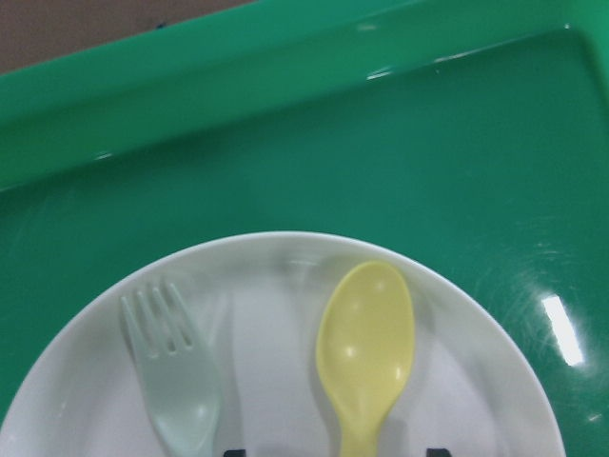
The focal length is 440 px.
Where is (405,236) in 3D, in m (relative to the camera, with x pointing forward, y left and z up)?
(0.164, -0.038, -0.002)

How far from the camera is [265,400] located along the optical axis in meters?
0.154

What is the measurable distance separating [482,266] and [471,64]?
75 millimetres

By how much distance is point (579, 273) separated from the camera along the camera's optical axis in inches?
6.58

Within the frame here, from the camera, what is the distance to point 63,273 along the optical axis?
0.156 m

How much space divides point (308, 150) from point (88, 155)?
0.077m

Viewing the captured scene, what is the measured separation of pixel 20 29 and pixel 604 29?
21.4cm

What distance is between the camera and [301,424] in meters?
0.155

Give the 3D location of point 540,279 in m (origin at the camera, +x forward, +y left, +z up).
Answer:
(0.166, -0.089, -0.018)

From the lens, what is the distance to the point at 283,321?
0.153 m

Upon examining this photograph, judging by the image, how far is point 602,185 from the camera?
0.168 meters

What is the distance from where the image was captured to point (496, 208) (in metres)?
0.165

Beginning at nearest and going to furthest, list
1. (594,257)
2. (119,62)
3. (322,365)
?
(119,62)
(322,365)
(594,257)

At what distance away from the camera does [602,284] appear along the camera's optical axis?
168 millimetres

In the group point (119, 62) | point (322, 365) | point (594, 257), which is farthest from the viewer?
point (594, 257)

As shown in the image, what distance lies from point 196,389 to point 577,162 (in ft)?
0.530

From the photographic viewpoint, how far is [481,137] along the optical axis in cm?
16.5

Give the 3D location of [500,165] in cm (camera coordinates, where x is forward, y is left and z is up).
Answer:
(16.5, -7.4, 2.4)

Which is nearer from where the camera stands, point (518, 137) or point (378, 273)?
point (378, 273)

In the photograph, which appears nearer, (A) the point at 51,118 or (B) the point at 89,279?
(A) the point at 51,118

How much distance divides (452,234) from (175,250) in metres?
0.102

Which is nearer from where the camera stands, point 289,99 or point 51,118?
point 51,118

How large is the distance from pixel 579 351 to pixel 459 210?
0.071 metres
